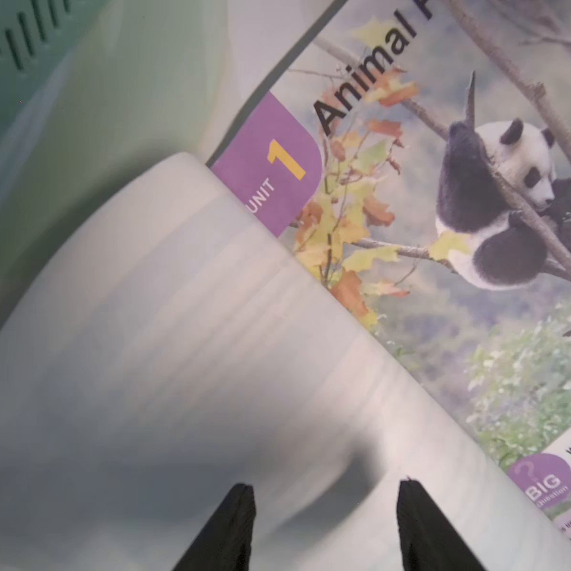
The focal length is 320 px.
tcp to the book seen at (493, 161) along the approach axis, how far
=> 0.072 m.
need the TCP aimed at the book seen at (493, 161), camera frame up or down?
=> Up.
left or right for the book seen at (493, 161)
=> Right.
